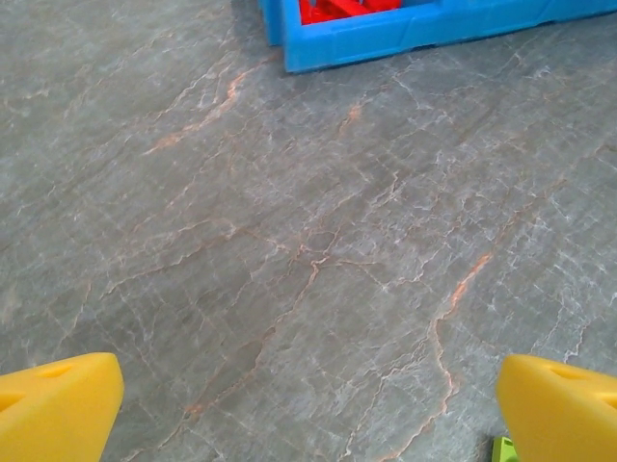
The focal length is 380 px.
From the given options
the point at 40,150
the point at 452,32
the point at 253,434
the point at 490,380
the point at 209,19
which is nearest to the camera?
the point at 253,434

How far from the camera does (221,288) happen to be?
26.7 cm

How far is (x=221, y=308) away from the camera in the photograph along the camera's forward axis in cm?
26.1

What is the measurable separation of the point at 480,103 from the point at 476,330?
218mm

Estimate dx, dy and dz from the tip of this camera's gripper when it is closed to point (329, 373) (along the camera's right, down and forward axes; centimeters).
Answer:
(1.5, 5.8, 15.4)

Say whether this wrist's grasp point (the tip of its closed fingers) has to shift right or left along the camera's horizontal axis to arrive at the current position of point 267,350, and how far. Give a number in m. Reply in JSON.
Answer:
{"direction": "left", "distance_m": 0.025}

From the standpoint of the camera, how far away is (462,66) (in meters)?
0.38

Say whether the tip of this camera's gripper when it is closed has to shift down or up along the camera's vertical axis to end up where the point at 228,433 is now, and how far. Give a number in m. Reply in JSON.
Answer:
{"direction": "down", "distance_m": 0.088}

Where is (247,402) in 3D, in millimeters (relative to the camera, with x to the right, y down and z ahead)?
(-35, 107, 237)

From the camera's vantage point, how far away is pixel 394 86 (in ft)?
1.18

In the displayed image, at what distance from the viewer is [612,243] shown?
0.993 feet

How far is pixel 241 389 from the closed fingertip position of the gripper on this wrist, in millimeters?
165

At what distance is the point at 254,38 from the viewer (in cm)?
37.7

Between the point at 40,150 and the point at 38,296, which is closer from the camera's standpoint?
the point at 38,296

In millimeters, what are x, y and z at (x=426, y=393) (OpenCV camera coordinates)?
(80, 105, 246)

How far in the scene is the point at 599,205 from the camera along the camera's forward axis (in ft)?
1.04

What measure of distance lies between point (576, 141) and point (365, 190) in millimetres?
211

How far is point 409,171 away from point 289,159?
0.10 metres

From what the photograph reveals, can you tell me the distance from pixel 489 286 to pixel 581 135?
191mm

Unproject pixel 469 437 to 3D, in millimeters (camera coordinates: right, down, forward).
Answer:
(104, 129, 236)

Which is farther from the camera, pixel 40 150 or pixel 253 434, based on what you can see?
pixel 40 150

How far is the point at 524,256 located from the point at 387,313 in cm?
12.2

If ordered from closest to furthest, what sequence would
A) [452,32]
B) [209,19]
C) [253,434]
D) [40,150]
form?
[253,434]
[40,150]
[452,32]
[209,19]

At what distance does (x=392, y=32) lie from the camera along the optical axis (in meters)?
0.33

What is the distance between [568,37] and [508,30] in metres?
0.09

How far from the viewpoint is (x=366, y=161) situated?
32.1 centimetres

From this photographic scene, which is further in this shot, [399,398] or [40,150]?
[40,150]
